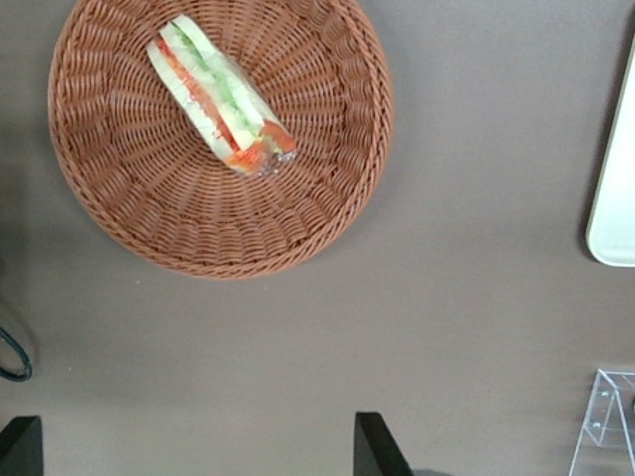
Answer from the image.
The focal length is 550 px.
Query: How far off is the spot at (534, 179) from whoever took this picture? (in meters)
Result: about 0.540 m
Query: Which one is more distant from the lens: the spot at (517, 426) or the spot at (17, 100)?
Result: the spot at (517, 426)
Query: Find the distance between the spot at (0, 16) and the camera. (in meters)
Result: about 0.465 m
Query: What's the range from the camera to the spot at (322, 136)? (in meters)
Result: about 0.510 m
